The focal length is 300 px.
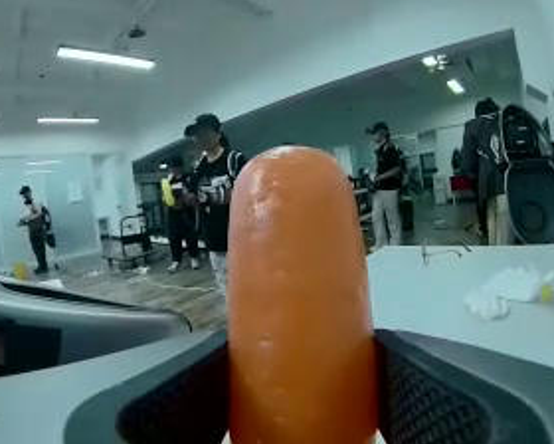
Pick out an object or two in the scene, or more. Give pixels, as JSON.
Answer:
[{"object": "smooth orange carrot-like food", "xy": [299, 300]}]

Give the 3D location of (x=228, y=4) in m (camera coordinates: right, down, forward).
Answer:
(-0.650, -2.617, 3.077)

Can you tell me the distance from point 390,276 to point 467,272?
0.196m

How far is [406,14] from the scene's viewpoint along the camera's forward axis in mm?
2234

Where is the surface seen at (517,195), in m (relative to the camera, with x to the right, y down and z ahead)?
(1.187, -0.099, 1.214)

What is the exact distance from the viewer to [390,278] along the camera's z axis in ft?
2.416

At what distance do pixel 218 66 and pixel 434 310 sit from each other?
4473mm

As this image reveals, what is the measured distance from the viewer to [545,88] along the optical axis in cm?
164.1

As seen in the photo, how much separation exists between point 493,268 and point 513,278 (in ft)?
0.437

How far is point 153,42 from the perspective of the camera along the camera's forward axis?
12.395 feet

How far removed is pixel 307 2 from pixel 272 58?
2.670ft

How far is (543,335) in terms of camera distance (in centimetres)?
33.9

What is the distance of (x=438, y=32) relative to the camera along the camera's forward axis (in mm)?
2094

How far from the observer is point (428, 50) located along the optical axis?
219.8cm

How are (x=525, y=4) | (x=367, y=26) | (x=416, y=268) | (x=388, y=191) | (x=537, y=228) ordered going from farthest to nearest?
(x=388, y=191) → (x=367, y=26) → (x=525, y=4) → (x=537, y=228) → (x=416, y=268)

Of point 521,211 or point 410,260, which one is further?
point 521,211

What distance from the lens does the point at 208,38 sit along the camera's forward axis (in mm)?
3876

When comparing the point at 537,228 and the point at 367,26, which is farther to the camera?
the point at 367,26
